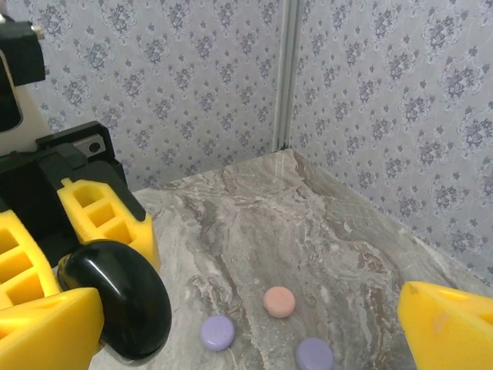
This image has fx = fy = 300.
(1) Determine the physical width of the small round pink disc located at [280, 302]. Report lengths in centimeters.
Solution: 4.8 centimetres
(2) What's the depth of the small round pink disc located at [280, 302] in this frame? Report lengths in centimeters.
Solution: 45.8 centimetres
